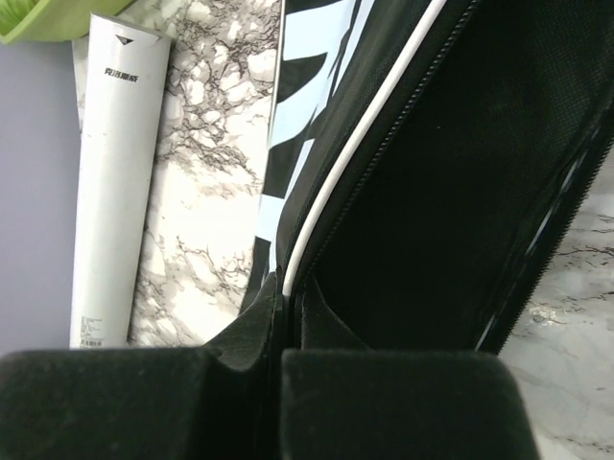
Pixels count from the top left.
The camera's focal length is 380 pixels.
<question>How much more distant than the spot at pixel (539,165) is the spot at pixel (93,25)? Reply in plain English.</question>
<answer>Seen from the camera, the spot at pixel (93,25) lies further off than the spot at pixel (539,165) by about 15.5cm.</answer>
<question>Which is nearer to us in this shot, the spot at pixel (217,25) or the spot at pixel (472,237)? Reply in plain English.</question>
<answer>For the spot at pixel (217,25) versus the spot at pixel (472,237), closer to the camera is the spot at pixel (472,237).</answer>
<question>Need depth of the spot at pixel (33,199) from the camera. Reply in plain English.</question>
<answer>From the lens, the spot at pixel (33,199) is about 52.2cm away.</answer>
<question>If I drew a straight line from the spot at pixel (134,28) to the spot at pixel (472,237), how long would it be? Reply in plain English.</question>
<answer>The vector from the spot at pixel (134,28) to the spot at pixel (472,237) has a length of 31.3cm.</answer>
<question>Along the viewing direction, how far away is the spot at pixel (446,332)? Reply in plain English.</question>
<answer>Measured from the camera, the spot at pixel (446,332) is 18.2cm away.</answer>
<question>So is the spot at pixel (134,28) further from the camera than 50cm, would you say?</question>
<answer>No.</answer>
